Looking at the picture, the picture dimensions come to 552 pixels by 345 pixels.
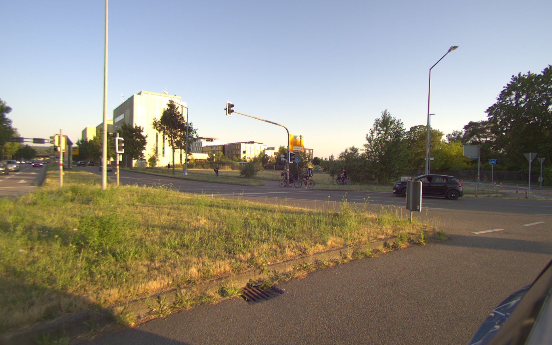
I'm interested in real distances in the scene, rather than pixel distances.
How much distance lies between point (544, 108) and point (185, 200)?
207ft

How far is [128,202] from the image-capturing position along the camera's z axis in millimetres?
9615

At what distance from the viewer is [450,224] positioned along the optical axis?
8.18 m

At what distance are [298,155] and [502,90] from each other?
4800 centimetres

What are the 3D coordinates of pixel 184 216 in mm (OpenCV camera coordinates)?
(-2228, 1168, 7266)

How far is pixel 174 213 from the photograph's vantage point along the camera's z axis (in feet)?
25.0

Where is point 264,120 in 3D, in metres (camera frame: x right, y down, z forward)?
(-0.67, -3.89, 23.58)

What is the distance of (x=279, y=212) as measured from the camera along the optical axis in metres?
8.24

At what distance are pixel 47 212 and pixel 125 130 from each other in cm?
6445

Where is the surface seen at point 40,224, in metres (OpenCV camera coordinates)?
(-4.55, 1.04, 5.61)

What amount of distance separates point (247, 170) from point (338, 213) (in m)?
32.1

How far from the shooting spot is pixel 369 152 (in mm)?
31206

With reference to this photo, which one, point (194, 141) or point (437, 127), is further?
point (437, 127)

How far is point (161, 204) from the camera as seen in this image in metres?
9.00

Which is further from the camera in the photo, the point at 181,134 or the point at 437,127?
the point at 437,127

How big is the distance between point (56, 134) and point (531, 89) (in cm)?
6488

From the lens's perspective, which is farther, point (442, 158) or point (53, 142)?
point (442, 158)

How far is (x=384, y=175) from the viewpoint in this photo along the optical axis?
30509 millimetres

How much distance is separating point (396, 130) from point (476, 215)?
70.6ft

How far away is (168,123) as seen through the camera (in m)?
41.7

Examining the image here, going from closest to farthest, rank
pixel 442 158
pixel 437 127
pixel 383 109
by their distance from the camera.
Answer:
pixel 383 109
pixel 442 158
pixel 437 127

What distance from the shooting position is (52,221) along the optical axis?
608cm

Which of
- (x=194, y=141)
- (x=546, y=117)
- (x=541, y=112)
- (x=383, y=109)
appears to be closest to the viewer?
(x=383, y=109)
